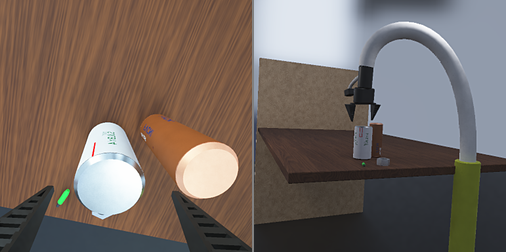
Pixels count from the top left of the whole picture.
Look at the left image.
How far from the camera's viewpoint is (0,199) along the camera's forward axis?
24.5cm

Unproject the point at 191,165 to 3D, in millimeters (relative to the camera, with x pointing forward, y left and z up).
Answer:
(119, -51, -31)

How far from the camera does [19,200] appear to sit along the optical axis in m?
0.250

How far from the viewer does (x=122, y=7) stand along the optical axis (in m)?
0.199

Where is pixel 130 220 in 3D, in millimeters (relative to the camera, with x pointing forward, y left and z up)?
(296, -6, -193)

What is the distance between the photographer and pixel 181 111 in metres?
0.251

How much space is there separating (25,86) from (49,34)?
8.3 centimetres

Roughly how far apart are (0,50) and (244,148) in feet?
1.416

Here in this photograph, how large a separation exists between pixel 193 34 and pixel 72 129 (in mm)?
233

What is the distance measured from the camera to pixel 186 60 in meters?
0.230

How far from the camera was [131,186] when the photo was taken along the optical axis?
0.131 m

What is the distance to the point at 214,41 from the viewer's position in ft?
0.753

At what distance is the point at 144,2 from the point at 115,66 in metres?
0.091

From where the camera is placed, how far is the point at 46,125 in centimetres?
22.3

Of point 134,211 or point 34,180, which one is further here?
point 134,211

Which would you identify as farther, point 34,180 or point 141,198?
point 141,198
